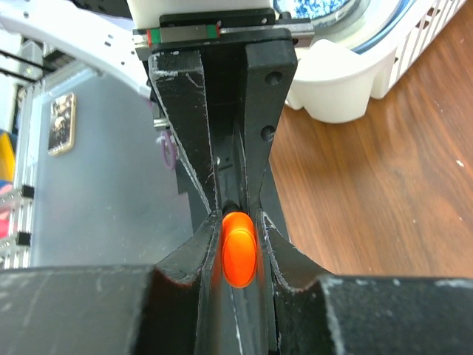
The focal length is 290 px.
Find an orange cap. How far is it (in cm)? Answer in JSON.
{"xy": [239, 251], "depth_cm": 12.0}
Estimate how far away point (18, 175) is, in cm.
70.1
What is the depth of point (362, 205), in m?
0.378
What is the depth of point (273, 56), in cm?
12.0
